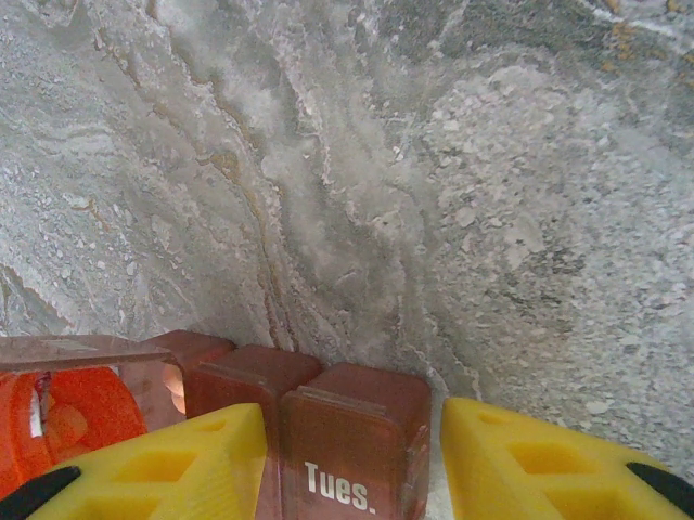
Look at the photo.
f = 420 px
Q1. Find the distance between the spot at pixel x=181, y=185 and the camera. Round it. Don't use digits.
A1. Twelve centimetres.

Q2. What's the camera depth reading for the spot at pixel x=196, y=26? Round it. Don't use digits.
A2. Eleven centimetres.

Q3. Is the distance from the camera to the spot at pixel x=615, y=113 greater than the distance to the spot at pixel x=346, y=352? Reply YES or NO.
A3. NO.

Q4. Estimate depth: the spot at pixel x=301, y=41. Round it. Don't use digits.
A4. Ten centimetres.

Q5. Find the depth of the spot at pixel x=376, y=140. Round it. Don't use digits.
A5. Ten centimetres.

